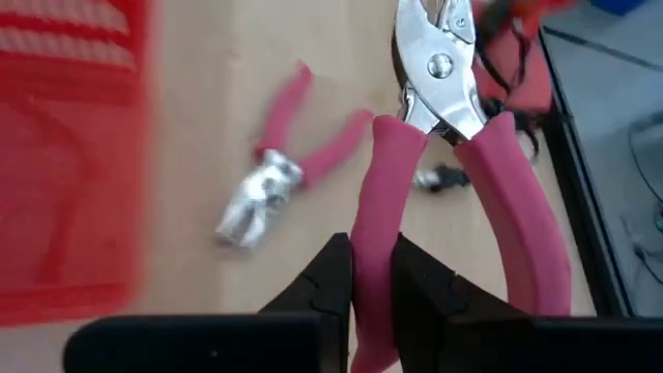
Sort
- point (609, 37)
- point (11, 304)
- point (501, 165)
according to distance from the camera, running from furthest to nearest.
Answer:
point (609, 37) → point (11, 304) → point (501, 165)

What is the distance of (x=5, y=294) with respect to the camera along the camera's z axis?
149mm

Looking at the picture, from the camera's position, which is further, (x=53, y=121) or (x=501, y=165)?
(x=53, y=121)

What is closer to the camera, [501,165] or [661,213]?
[501,165]

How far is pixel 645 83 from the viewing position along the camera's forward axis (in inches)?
90.48

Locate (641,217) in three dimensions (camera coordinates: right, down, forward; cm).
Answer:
(167.5, 15.8, 179.3)

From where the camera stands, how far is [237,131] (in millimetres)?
215

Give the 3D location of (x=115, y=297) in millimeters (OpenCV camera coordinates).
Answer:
(-107, 54, 163)

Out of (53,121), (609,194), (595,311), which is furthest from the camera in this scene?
(609,194)

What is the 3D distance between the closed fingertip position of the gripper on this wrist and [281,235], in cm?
10.4

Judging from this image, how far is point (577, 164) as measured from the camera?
1.008ft

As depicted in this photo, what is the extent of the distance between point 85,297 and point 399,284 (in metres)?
0.157

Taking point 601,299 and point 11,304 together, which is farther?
point 601,299

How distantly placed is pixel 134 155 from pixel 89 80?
53 millimetres

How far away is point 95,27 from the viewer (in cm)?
20.4

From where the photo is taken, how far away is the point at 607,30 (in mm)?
2357

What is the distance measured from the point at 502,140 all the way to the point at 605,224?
10.92 inches

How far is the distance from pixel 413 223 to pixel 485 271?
6.8 centimetres

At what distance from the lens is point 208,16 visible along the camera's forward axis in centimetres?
23.6

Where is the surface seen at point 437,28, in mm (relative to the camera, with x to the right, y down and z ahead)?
(32, -48, 100)

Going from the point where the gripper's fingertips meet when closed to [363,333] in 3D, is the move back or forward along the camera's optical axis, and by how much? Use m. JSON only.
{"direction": "back", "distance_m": 0.018}

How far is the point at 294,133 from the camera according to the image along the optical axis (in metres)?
0.230

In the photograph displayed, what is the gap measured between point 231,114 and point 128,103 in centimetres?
5.9

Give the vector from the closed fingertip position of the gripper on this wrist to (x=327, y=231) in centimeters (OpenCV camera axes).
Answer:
(-1.3, 0.9, 10.6)

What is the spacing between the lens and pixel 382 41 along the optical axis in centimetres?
29.0

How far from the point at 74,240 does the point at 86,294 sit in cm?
2.8

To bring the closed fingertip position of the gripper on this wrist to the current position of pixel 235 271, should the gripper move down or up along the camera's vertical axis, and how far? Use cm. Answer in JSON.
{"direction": "down", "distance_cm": 2.9}
